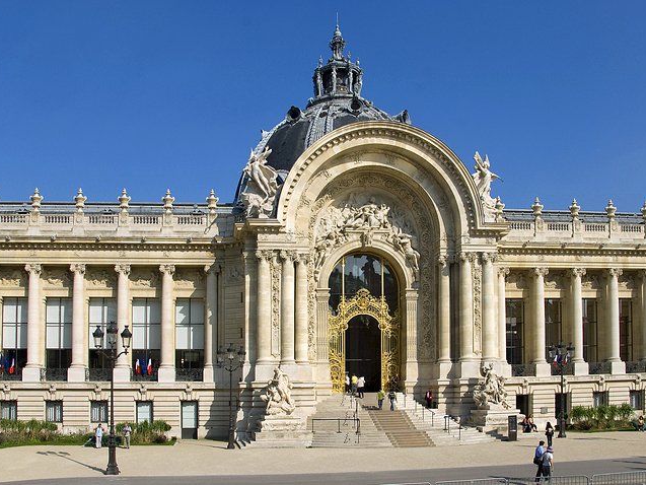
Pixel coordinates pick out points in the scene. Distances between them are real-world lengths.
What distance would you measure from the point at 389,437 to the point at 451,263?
1088cm

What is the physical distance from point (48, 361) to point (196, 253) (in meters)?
9.65

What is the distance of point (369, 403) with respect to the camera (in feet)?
154

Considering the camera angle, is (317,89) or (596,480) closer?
(596,480)

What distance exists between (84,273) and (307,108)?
1818 centimetres

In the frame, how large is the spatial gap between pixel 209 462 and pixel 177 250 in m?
15.9

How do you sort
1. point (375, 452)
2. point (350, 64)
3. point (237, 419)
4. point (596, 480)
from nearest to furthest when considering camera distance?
point (596, 480) → point (375, 452) → point (237, 419) → point (350, 64)

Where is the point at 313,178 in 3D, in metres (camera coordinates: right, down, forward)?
(-0.47, -3.29, 47.61)

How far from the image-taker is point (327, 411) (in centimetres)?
4522

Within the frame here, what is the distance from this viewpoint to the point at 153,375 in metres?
49.5

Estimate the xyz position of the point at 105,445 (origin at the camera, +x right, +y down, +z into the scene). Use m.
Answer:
(-9.85, 9.23, 42.47)

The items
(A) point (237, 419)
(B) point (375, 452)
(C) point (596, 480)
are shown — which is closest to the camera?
(C) point (596, 480)

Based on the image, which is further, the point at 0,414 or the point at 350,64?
the point at 350,64

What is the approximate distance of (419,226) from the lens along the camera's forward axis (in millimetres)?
49603

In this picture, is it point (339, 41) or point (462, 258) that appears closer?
point (462, 258)

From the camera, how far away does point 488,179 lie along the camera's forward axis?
48229mm

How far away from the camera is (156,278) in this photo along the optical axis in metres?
50.0

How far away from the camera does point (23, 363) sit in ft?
161

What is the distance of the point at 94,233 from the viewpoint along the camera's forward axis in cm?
4894

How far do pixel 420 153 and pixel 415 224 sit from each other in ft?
13.7

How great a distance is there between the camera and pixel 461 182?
157ft

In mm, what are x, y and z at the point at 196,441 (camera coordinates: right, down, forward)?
(-6176, 9711, 45525)

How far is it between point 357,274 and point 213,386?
955 cm
